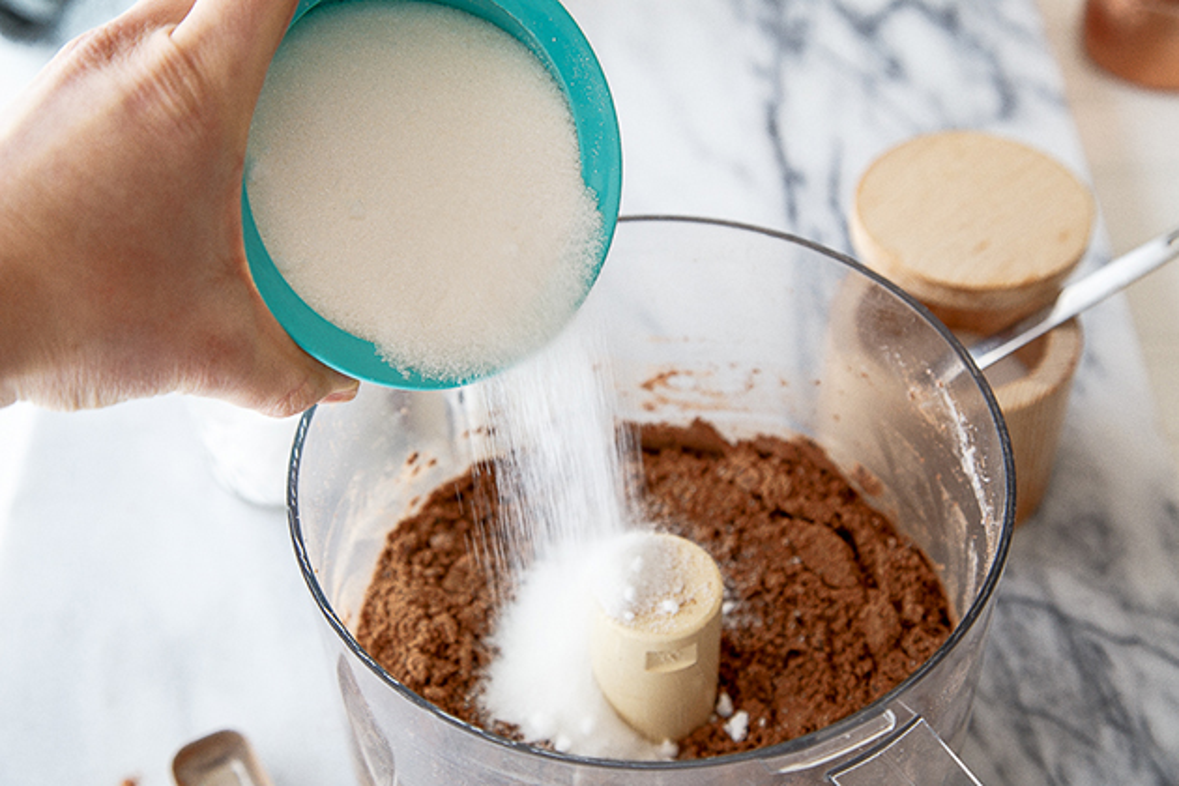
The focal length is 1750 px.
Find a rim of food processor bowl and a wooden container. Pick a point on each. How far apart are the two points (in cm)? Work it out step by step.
Rim of food processor bowl: pixel (770, 749), depth ≈ 43.7 cm
Wooden container: pixel (985, 266), depth ≈ 60.5 cm
Offset in the image plane ≈ 16.1 cm
Depth offset = 60.5 − 43.7 = 16.8 cm
Straight-line distance = √(offset in the image plane² + depth offset²) = √(16.1² + 16.8²) = 23.3 cm
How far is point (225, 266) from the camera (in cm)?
44.6
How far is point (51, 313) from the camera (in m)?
0.43
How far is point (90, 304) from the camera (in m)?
0.43
